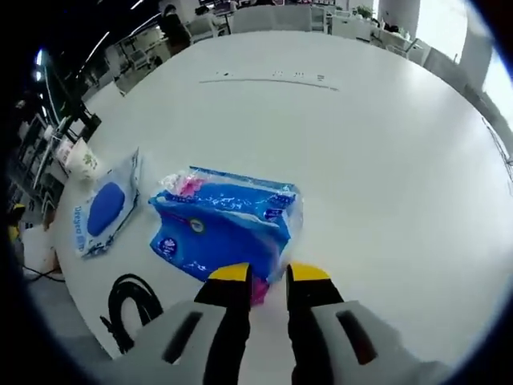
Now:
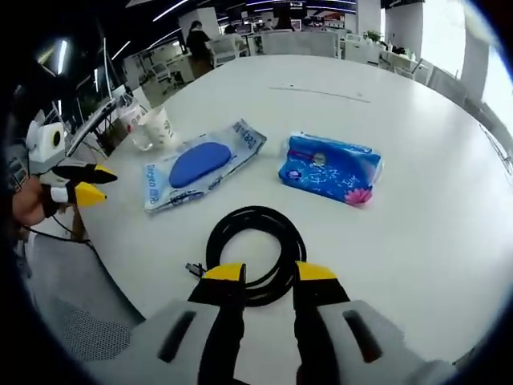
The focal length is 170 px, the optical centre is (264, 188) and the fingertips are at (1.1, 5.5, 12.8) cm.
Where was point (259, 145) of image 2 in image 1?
[135, 198]
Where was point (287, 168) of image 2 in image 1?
[162, 236]
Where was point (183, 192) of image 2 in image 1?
[94, 244]
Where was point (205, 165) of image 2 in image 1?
[107, 213]
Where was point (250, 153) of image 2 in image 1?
[131, 206]
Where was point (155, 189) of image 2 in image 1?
[81, 236]
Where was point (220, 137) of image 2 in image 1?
[121, 173]
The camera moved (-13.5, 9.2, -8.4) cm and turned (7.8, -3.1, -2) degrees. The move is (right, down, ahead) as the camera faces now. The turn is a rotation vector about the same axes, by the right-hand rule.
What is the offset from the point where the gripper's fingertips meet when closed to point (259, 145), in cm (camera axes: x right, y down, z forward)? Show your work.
Match in image 1: (135, 198)
Lens distortion: too large to triangulate
Estimated depth ≈ 24.8 cm
Right of the camera = (x − centre x) × depth / focal length = (259 − 264) × 24.8 / 170 = -0.7 cm
Down from the camera = (y − centre y) × depth / focal length = (145 − 188) × 24.8 / 170 = -6.3 cm
From the fingertips = (right, down, depth) − fingertips = (-0.7, -6.3, 24.8) − (1.1, 5.5, 12.8) = (-1.8, -11.8, 12.0) cm
Is that point where the fingertips would close? no
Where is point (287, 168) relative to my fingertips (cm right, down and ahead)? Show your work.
Match in image 1: (162, 236)
Lens distortion: too large to triangulate
Estimated depth ≈ 23.4 cm
Right of the camera = (x − centre x) × depth / focal length = (287 − 264) × 23.4 / 170 = 3.2 cm
Down from the camera = (y − centre y) × depth / focal length = (168 − 188) × 23.4 / 170 = -2.8 cm
From the fingertips = (right, down, depth) − fingertips = (3.2, -2.8, 23.4) − (1.1, 5.5, 12.8) = (2.1, -8.3, 10.6) cm
Is that point where the fingertips would close? no
